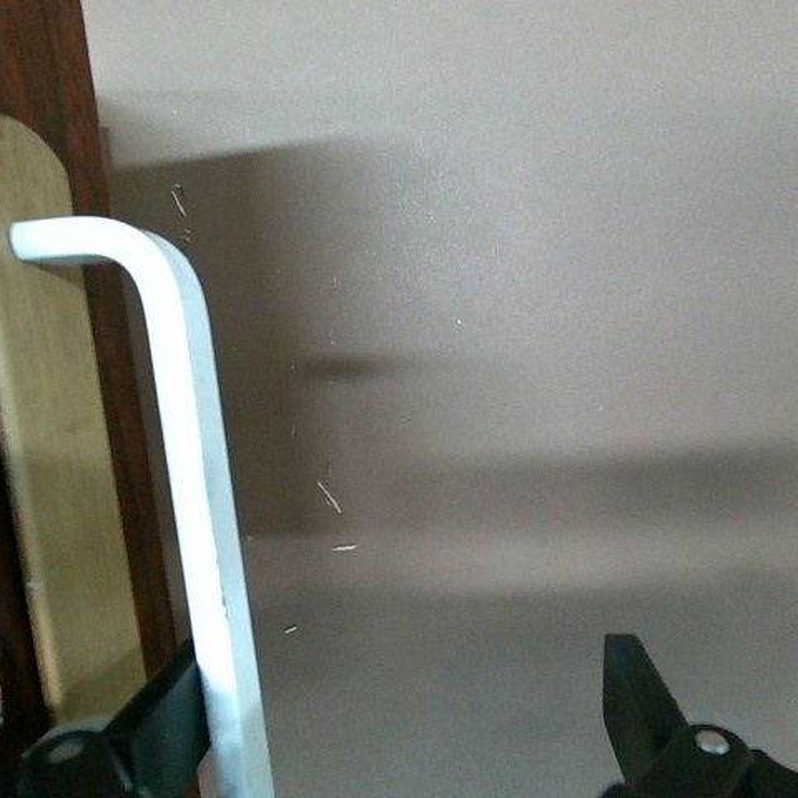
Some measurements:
In end-effector terms, how much left/right and up/down until the tool tip points at the white handle? Roughly is fine. Answer: Left by 0.07 metres, up by 0.10 metres.
